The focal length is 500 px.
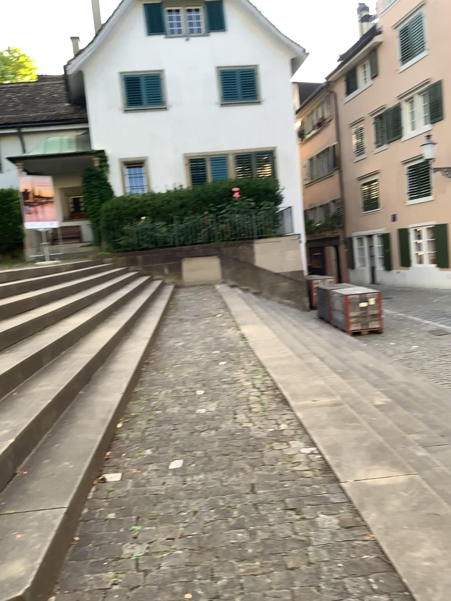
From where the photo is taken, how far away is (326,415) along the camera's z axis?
3129 mm

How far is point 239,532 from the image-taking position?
1951mm

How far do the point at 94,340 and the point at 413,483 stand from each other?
3.32 m

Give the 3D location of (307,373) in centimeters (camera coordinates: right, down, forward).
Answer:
(68, 65, 412)

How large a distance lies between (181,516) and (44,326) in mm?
3047

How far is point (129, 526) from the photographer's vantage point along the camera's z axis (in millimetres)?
2051

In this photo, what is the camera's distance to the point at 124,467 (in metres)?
2.57

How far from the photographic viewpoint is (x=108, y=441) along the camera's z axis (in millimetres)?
2730

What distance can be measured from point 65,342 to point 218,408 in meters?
1.72

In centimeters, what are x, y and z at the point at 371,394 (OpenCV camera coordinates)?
(112, 77, 383)

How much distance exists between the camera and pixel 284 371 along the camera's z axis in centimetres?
422

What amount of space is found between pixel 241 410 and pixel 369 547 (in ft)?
5.25

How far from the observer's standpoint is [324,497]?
7.07 ft

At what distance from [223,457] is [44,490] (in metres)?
0.91

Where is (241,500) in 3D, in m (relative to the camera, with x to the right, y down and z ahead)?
(0.08, 0.90, 2.19)

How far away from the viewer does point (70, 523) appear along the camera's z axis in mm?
1916

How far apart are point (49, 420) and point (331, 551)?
1.71 meters

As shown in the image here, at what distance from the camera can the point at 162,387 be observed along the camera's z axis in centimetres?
401
